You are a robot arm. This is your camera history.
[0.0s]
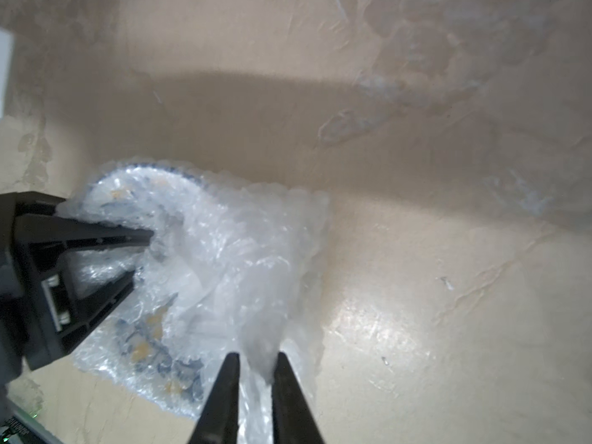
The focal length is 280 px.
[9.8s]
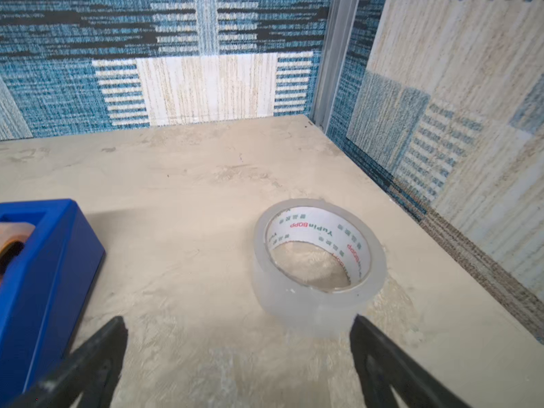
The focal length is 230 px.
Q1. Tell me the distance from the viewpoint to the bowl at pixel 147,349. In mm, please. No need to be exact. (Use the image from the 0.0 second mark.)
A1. Around 154 mm.

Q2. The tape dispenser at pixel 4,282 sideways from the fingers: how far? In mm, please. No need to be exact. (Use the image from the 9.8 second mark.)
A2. Close to 135 mm left.

